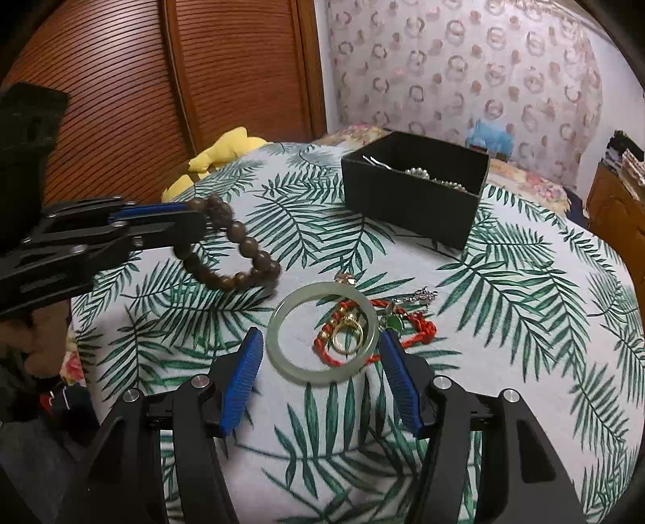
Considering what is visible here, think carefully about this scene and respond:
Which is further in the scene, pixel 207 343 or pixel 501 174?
pixel 501 174

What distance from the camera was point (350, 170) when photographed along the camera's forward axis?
213 millimetres

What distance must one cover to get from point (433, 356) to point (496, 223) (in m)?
0.18

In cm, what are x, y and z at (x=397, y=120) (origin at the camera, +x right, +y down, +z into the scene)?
(64.5, -128.7, 175.8)

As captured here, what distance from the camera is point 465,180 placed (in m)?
0.25

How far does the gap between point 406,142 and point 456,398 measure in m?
0.30

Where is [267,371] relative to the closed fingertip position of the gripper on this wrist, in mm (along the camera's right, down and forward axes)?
(-35, 25, 14)

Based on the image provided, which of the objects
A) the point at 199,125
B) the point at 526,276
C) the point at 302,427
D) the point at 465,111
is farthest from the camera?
the point at 465,111

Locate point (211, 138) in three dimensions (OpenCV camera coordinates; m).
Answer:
(-0.443, -0.538, 0.827)

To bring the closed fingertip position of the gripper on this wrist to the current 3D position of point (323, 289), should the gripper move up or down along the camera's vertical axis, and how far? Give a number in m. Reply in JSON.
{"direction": "up", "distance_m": 0.024}

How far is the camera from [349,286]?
0.17 meters

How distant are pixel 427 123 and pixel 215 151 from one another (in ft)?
5.82

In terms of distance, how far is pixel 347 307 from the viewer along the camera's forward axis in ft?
0.55

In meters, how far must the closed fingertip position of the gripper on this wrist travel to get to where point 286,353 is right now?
0.04

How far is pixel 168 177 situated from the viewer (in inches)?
30.42

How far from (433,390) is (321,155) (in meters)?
0.38

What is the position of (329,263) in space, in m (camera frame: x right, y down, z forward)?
(0.007, -0.007, 0.201)

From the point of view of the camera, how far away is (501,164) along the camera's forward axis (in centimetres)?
96.1

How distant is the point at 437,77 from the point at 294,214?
1.99 meters

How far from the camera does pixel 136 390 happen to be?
0.06m

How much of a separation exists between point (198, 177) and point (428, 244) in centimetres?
64.4

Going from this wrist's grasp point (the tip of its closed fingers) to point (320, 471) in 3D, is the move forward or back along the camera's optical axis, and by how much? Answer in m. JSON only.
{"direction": "back", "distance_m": 0.030}

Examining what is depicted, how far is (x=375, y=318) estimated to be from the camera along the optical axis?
0.15m

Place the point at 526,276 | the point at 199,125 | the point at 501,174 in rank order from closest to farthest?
the point at 526,276 < the point at 199,125 < the point at 501,174

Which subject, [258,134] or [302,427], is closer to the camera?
[302,427]

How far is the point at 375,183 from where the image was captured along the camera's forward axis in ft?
0.68

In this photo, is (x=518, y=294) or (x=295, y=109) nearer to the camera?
(x=518, y=294)
